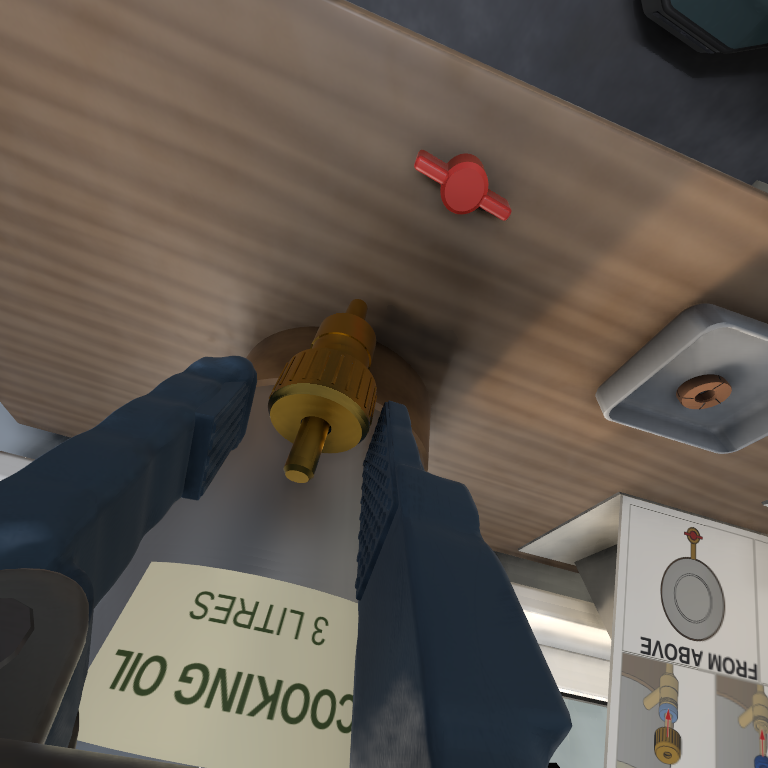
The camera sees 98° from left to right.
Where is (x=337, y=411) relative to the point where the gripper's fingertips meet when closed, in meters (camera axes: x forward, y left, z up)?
(-0.030, 0.011, 0.011)

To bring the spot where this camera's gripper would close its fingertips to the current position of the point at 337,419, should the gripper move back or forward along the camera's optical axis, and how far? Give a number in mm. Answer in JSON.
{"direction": "back", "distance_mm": 27}

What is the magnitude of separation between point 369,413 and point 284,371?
0.036 m

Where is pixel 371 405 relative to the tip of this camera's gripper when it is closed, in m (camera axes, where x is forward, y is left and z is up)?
(-0.020, 0.000, 0.013)

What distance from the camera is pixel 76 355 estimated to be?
309 millimetres

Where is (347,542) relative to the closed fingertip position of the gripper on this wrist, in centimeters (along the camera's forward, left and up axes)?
(1.0, 1.2, -5.3)

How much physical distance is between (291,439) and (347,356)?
0.129ft

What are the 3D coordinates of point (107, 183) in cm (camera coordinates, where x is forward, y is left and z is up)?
(19.5, 16.3, 11.9)

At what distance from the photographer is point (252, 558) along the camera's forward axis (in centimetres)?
13.6

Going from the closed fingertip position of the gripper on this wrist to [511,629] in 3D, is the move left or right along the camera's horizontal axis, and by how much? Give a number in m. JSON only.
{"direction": "right", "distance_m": 0.025}

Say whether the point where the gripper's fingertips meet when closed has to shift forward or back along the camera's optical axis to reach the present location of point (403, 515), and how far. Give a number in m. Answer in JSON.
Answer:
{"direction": "back", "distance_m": 0.073}

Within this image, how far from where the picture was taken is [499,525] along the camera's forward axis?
0.434m

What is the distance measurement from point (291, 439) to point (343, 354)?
0.129 ft

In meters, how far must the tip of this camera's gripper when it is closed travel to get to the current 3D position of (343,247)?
0.122

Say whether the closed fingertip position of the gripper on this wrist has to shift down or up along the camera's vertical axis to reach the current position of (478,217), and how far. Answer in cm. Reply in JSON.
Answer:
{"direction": "up", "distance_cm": 11.2}

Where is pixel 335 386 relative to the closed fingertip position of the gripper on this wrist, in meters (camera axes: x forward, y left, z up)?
(-0.032, 0.011, 0.020)

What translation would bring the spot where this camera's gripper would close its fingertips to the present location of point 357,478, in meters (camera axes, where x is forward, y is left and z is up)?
(0.033, 0.009, -0.030)

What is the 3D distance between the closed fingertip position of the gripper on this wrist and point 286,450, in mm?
57

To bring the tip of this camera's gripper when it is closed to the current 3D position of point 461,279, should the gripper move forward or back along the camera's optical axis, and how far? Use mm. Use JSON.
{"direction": "forward", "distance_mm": 64}

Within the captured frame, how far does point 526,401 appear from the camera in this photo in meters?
0.272
